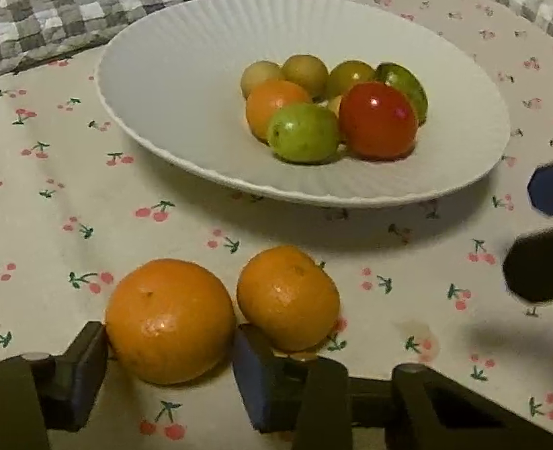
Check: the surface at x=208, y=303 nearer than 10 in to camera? yes
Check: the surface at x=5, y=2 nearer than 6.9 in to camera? no
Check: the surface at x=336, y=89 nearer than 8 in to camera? no
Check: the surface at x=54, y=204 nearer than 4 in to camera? no
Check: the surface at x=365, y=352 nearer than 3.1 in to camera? no
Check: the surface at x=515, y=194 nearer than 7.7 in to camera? no
